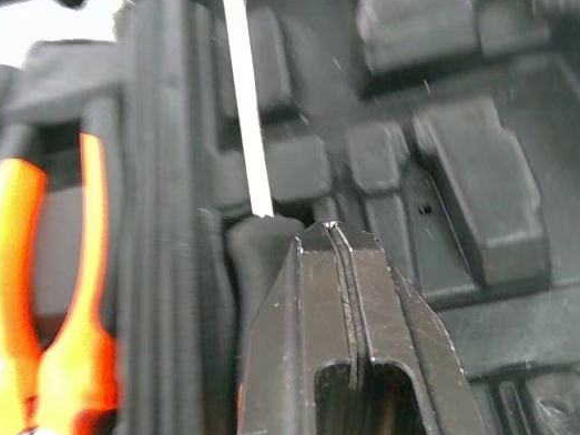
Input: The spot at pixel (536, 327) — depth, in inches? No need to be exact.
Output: 4 in
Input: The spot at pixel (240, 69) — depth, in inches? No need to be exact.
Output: 6 in
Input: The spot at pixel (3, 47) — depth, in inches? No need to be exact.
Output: 7 in
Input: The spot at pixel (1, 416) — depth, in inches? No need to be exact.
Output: 4 in
